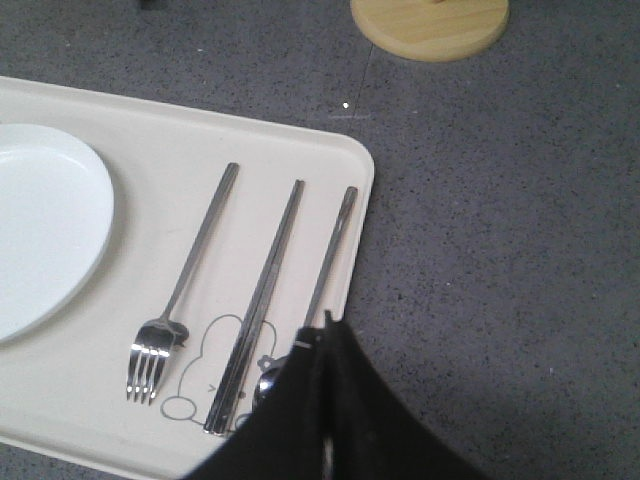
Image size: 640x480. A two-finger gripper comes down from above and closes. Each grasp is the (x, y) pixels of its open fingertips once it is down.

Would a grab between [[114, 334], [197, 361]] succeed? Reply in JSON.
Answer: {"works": true}

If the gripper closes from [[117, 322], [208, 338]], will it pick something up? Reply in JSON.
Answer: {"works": true}

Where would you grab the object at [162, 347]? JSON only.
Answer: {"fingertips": [[121, 342], [188, 358]]}

